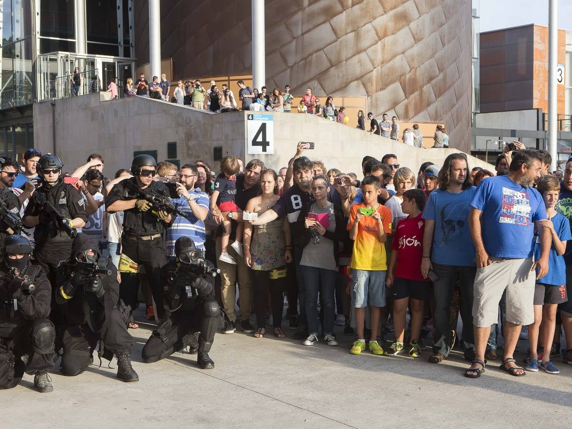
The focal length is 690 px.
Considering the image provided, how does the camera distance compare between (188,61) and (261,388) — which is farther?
(188,61)

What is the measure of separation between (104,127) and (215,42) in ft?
26.6

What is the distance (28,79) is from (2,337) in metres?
27.1

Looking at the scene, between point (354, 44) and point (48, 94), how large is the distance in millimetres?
12774

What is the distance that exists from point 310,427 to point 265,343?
2.61 metres

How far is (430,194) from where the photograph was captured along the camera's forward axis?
6889mm

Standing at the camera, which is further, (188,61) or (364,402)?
(188,61)

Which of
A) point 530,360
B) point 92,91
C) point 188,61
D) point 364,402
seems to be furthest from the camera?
point 188,61

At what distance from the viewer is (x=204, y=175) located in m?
9.23

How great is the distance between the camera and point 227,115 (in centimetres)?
1946

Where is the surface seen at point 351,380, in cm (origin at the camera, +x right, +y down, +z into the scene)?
(57, 146, 603)

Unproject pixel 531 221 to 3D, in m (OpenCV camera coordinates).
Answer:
(2.22, 0.06, 6.24)

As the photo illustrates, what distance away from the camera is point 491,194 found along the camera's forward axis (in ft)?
20.2

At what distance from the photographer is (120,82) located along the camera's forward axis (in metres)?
31.1

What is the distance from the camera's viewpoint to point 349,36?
2871cm

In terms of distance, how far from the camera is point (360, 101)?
29257mm

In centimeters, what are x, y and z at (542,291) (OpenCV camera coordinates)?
(242, 73, 651)

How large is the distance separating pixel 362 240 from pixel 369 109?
75.7 ft

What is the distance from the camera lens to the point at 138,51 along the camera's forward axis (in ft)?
110

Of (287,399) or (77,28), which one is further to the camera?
(77,28)

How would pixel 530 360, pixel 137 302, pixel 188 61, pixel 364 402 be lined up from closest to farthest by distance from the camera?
1. pixel 364 402
2. pixel 530 360
3. pixel 137 302
4. pixel 188 61

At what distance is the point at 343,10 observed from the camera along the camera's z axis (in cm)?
2845

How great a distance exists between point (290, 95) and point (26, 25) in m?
15.1
